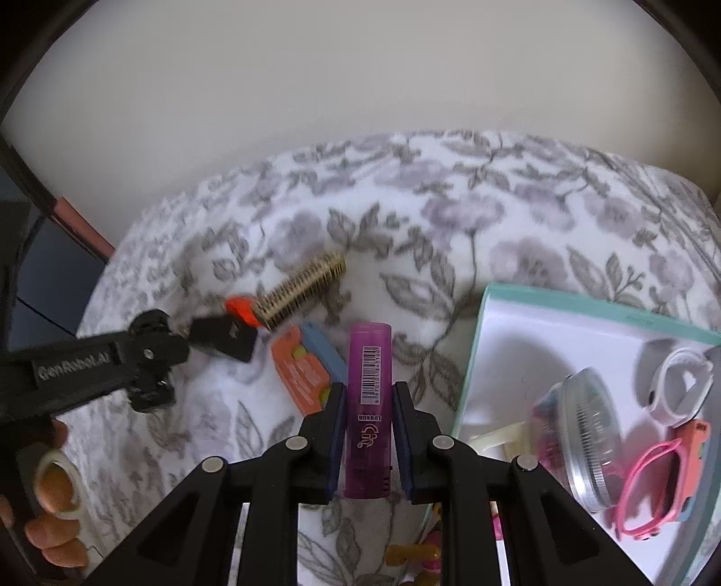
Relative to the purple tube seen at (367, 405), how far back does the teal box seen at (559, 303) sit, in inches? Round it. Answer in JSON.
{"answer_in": 1}
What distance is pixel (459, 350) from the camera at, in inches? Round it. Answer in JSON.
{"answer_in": 7}
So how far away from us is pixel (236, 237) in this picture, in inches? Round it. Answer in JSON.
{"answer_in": 12}
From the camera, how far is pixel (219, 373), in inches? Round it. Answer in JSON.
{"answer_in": 9}
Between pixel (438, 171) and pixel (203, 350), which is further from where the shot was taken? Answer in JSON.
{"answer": "pixel (438, 171)"}
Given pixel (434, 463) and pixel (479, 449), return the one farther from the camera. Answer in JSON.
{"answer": "pixel (479, 449)"}
